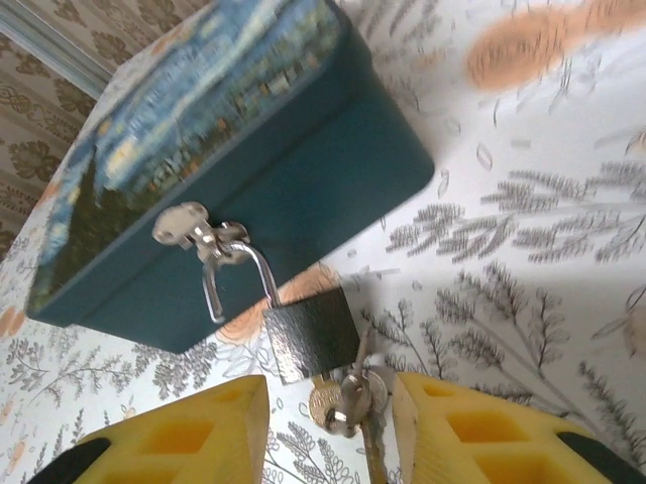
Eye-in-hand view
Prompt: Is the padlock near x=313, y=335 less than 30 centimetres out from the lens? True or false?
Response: True

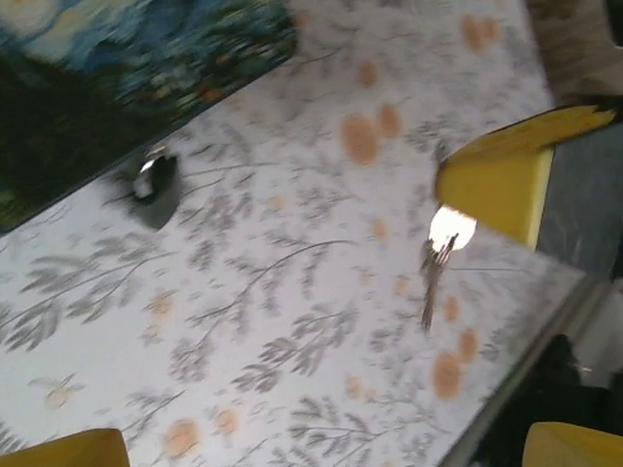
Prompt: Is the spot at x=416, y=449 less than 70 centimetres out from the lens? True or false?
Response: True

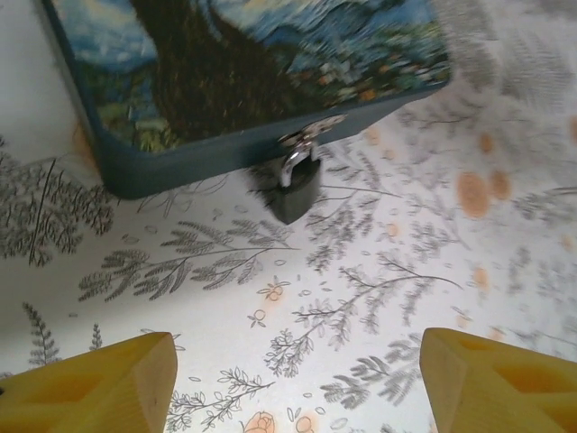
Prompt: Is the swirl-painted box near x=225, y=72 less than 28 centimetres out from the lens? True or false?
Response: True

